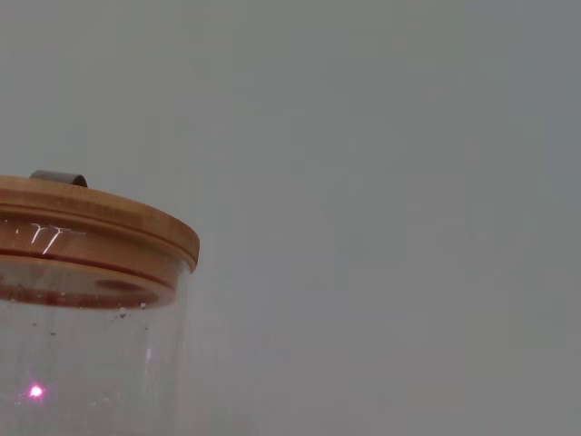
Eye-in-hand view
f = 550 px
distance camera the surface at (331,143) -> Close to 44.8 cm.
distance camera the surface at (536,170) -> Close to 41.1 cm.
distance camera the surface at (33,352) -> Close to 23.8 cm.
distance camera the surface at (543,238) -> Close to 39.6 cm.
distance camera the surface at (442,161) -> Close to 42.7 cm.
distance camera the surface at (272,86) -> Close to 47.0 cm.
